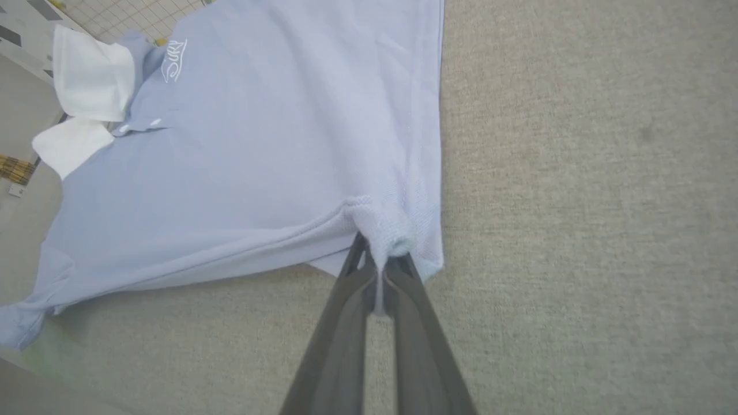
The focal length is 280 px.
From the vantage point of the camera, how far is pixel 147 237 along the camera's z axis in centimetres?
23.7

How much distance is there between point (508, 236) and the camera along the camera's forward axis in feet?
0.485

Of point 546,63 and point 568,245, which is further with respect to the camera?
point 546,63

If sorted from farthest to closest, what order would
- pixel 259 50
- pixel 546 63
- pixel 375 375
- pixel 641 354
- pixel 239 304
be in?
pixel 259 50, pixel 239 304, pixel 546 63, pixel 375 375, pixel 641 354

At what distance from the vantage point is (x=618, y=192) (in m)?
0.136

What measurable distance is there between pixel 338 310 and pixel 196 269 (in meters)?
0.176

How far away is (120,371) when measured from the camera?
0.761ft

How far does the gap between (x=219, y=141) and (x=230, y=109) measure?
33 mm

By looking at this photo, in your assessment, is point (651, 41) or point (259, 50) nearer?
point (651, 41)

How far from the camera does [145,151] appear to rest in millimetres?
281

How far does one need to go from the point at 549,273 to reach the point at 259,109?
23.9 centimetres

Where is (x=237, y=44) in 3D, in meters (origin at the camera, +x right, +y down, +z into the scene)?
(-0.137, -0.168, 0.290)

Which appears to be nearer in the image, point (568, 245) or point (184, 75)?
point (568, 245)

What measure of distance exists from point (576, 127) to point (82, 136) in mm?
473

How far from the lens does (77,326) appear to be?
266 millimetres

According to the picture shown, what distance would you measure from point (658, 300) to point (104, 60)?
18.96 inches

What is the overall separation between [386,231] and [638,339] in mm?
123

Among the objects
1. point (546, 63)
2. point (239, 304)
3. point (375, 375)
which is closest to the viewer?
point (375, 375)

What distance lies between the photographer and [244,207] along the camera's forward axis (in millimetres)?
212

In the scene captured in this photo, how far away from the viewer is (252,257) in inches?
7.21

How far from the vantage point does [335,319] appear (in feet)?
0.220

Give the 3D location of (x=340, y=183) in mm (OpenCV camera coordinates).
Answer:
(-19, -15, 186)

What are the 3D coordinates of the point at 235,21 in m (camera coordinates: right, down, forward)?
(-0.149, -0.205, 0.309)
